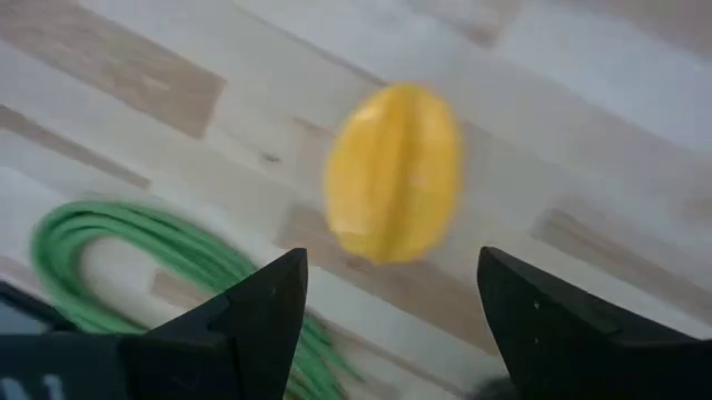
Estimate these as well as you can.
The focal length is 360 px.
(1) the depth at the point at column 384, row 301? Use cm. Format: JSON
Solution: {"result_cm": 26}
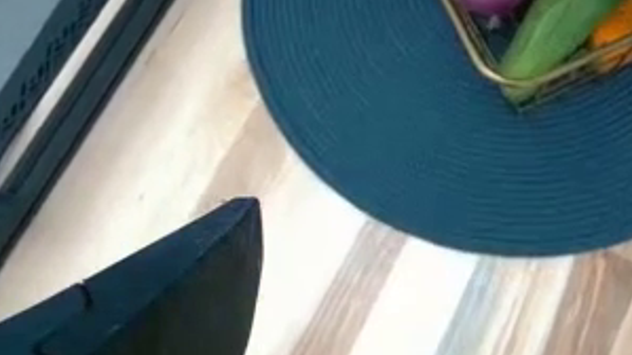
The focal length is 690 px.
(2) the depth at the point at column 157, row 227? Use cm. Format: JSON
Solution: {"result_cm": 46}
